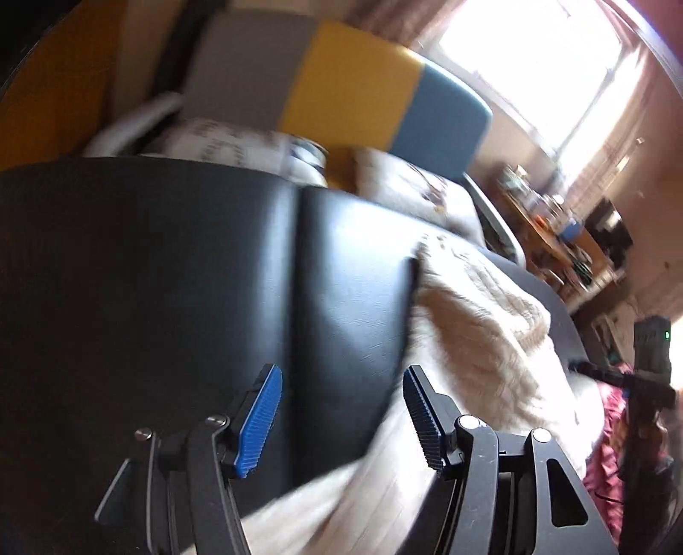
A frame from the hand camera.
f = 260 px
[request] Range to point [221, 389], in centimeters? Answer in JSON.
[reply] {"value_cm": 19.2}
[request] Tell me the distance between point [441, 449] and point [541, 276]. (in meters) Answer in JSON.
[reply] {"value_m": 1.503}
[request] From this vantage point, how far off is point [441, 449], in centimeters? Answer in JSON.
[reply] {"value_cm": 6.9}
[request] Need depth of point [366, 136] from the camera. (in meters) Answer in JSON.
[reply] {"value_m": 0.772}
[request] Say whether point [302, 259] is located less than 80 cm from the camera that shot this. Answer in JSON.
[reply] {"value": true}
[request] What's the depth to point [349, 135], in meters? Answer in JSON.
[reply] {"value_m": 0.764}
